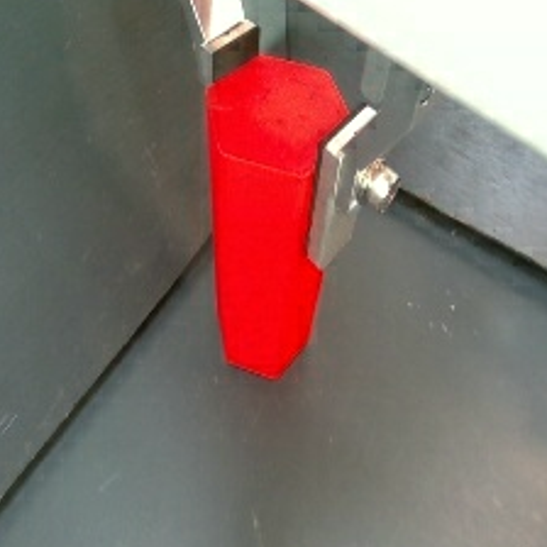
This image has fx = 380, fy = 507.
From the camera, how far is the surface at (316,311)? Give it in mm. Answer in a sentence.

The surface at (316,311) is at a depth of 215 mm.

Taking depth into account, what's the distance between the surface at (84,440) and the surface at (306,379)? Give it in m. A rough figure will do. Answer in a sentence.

The distance from the surface at (84,440) to the surface at (306,379) is 0.11 m.

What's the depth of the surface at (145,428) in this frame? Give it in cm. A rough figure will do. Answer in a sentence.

Relative to the camera, the surface at (145,428) sits at a depth of 18 cm.

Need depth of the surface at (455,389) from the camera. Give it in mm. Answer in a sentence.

From the viewpoint of this photo, the surface at (455,389) is 198 mm away.

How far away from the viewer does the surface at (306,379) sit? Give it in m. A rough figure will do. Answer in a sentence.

In camera coordinates, the surface at (306,379) has a depth of 0.20 m.

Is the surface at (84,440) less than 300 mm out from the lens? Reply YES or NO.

YES

